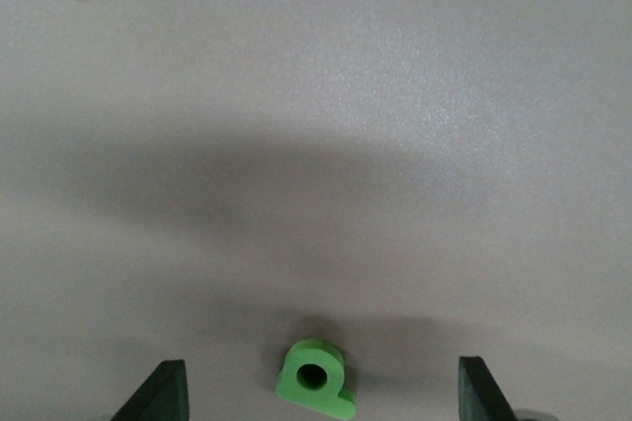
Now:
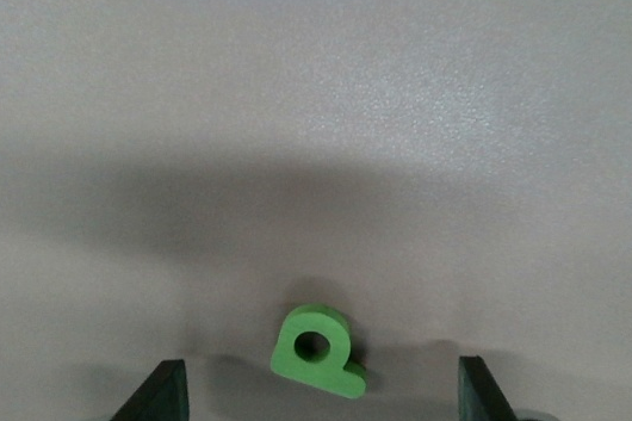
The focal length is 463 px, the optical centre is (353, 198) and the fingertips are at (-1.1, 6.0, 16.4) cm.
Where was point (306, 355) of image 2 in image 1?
[306, 383]
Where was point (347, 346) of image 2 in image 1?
[342, 376]
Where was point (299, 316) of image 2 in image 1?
[301, 351]
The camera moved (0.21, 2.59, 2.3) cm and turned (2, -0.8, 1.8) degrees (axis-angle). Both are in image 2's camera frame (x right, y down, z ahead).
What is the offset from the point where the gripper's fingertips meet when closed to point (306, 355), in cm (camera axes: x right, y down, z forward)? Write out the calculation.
In image 1: (306, 383)
Lens distortion: small
Without the rotation = (306, 383) rotated by (-2, 0.8, -1.8) degrees = (318, 403)
Shift in y = 403 - 355 = 48 px
Pixels from centre = 403 - 198 = 205 px
Depth = (focal length * move down - pixels from centre * move ahead) / shift = (463 * 2.59 - 205 * 2.3) / 48 = (1199.17 - 471.5) / 48 = 727.67 / 48 = 15.2 cm
Right of the camera = (x - centre x) * depth / focal length = (306 - 353) * 15.2 / 463 = -1.5 cm
Down from the camera = (y - centre y) * depth / focal length = (355 - 198) * 15.2 / 463 = 5.2 cm
From the fingertips = (right, down, depth) - fingertips = (-1.5, 5.2, 15.2) - (-1.1, 6.0, 16.4) = (-0.4, -0.8, -1.2) cm
Would the fingertips close on that exact spot? yes
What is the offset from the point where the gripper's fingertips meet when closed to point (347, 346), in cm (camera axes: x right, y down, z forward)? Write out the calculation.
In image 1: (342, 376)
Lens distortion: small
Without the rotation = (342, 376) rotated by (-2, 0.8, -1.8) degrees = (354, 395)
Shift in y = 395 - 346 = 49 px
Pixels from centre = 395 - 198 = 197 px
Depth = (focal length * move down - pixels from centre * move ahead) / shift = (463 * 2.59 - 197 * 2.3) / 49 = (1199.17 - 453.1) / 49 = 746.07 / 49 = 15.2 cm
Right of the camera = (x - centre x) * depth / focal length = (347 - 353) * 15.2 / 463 = -0.2 cm
Down from the camera = (y - centre y) * depth / focal length = (346 - 198) * 15.2 / 463 = 4.9 cm
From the fingertips = (right, down, depth) - fingertips = (-0.2, 4.9, 15.2) - (-1.1, 6.0, 16.4) = (0.9, -1.1, -1.2) cm
Would the fingertips close on that exact spot? maybe
